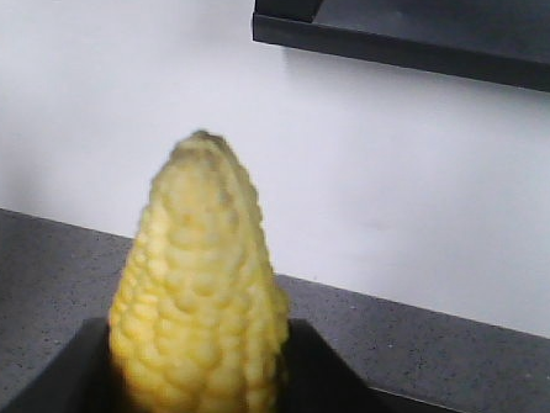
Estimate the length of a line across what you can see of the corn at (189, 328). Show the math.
Real size ≈ 2.9 cm
Edges: (111, 328), (286, 330)
Size in the image = √((286 - 111)² + (330 - 328)²) = 175 px
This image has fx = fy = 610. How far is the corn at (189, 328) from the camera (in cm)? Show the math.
Distance = focal length × real size / size in the image = 610 × 2.9 / 175 = 10.1 cm
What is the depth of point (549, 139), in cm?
45.2
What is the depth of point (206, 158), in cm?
9.3
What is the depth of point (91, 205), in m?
0.658
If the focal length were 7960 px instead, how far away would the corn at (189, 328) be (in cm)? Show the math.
Distance = focal length × real size / size in the image = 7960 × 2.9 / 175 = 131.9 cm
